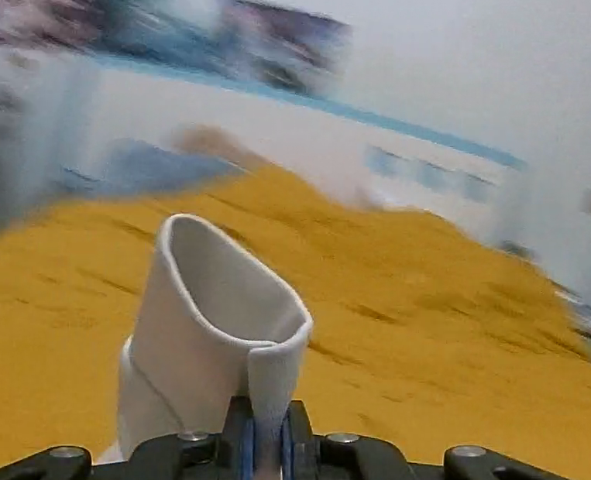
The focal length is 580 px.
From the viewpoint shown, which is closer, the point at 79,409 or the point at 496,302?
the point at 79,409

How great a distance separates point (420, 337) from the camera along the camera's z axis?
116.3 cm

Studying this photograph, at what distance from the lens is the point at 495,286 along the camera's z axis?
4.942 ft

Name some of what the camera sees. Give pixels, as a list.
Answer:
- sleeve cuff [228, 293]

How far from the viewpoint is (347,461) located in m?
0.10

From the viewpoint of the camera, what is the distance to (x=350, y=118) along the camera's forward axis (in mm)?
1937

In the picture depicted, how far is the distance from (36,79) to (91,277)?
1.21 meters

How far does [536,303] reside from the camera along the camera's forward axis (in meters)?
1.59

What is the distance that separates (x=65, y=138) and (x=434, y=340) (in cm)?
143.6

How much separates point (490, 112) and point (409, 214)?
0.61 m

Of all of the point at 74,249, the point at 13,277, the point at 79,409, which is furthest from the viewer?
the point at 74,249

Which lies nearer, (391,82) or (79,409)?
(79,409)

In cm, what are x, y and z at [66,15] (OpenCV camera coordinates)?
(-80.4, -81.3, 182.8)

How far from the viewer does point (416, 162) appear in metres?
1.97

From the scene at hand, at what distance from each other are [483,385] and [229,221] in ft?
2.42

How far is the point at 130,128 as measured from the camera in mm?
1898

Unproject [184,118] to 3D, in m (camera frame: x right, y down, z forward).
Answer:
(-0.372, -0.413, 1.901)

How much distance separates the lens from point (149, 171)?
4.887 feet
